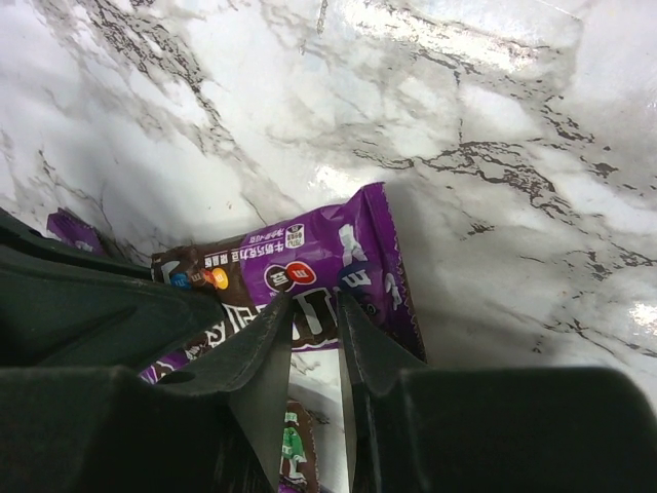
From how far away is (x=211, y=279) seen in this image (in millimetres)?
166

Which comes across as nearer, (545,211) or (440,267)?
(545,211)

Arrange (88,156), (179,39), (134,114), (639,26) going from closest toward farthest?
(639,26)
(179,39)
(134,114)
(88,156)

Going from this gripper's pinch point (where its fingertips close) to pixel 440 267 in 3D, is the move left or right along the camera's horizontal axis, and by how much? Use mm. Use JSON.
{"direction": "right", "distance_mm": 43}

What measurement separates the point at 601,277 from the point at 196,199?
0.156 meters

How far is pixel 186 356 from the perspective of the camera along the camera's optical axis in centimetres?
20.0

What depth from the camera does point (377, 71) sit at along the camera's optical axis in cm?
12.5

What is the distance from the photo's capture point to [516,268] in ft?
0.410

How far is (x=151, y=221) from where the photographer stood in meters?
0.200

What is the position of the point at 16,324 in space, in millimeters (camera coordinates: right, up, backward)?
(-116, -28, -147)

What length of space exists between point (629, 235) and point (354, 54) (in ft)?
0.313

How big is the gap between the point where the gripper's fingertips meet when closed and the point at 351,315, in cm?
3.5

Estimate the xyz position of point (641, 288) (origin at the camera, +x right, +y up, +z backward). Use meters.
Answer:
(0.086, -0.011, -0.111)

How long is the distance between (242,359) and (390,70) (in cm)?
9.5

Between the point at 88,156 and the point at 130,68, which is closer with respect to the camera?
the point at 130,68

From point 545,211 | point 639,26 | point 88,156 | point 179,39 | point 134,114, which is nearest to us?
point 639,26

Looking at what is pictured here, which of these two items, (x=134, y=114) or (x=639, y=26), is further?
(x=134, y=114)

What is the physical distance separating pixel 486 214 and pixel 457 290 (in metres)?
0.028

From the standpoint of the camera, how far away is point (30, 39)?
200mm

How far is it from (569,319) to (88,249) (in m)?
0.230

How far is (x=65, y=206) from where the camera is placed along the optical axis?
0.766 feet

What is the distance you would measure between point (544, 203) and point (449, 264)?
0.035 m

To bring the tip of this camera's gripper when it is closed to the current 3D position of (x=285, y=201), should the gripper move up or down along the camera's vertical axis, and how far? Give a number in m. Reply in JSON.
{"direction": "up", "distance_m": 0.038}

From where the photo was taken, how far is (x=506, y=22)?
0.105 m

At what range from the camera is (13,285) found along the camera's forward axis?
0.144m

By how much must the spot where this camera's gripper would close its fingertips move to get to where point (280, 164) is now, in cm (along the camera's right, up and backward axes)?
(-1.3, 5.2, -0.5)

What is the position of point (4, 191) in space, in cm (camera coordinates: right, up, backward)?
(-21.5, 3.8, -26.2)
